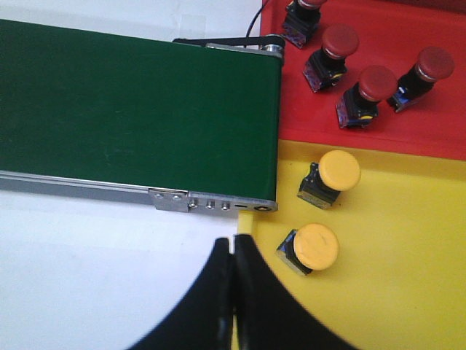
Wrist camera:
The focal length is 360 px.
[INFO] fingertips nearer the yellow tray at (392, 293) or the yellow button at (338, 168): yellow button
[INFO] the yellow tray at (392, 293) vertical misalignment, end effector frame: 173 mm down
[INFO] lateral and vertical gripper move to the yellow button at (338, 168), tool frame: 92 mm right, 42 mm down
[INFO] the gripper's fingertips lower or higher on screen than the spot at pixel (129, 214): lower
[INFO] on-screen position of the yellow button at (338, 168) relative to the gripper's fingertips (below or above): above
